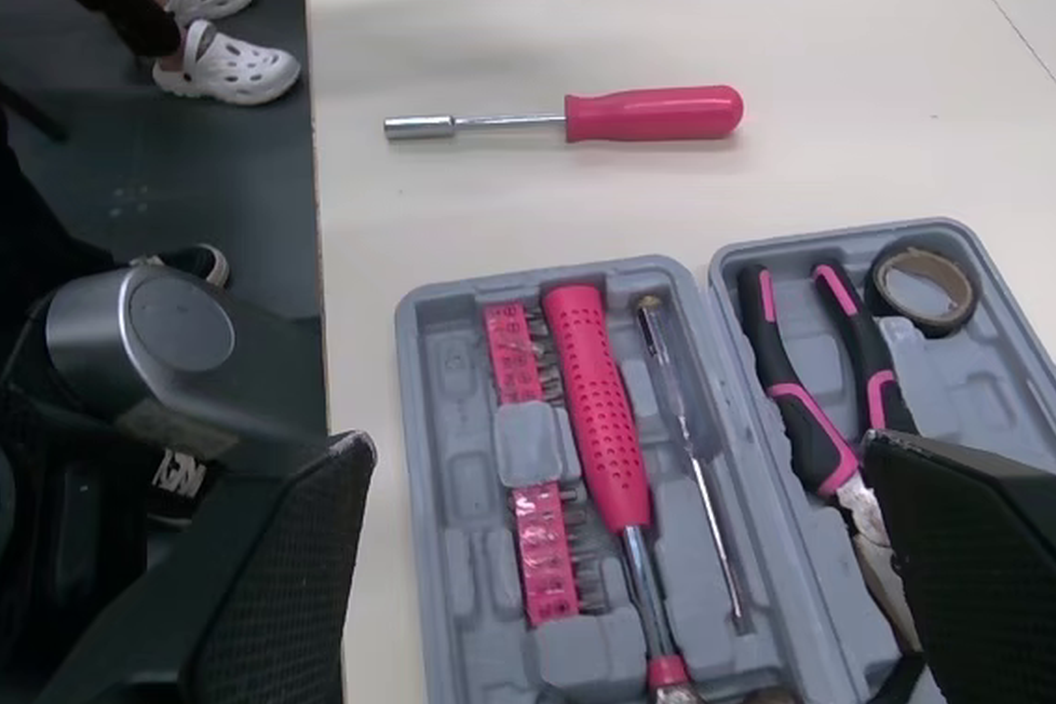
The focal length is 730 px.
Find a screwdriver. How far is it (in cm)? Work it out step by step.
Pixel: (695, 112)
Opposite edges: (384, 124), (741, 111)
Size in pixels = √((741 - 384)² + (124 - 111)²) = 357 px
Actual size ≈ 17.3 cm
Depth = focal length × actual size / size in pixels = 730 × 17.3 / 357 = 35.4 cm
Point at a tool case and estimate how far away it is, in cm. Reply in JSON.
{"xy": [984, 388], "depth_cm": 28.7}
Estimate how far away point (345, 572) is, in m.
0.090
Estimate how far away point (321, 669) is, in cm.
8.0
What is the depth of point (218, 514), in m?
0.069
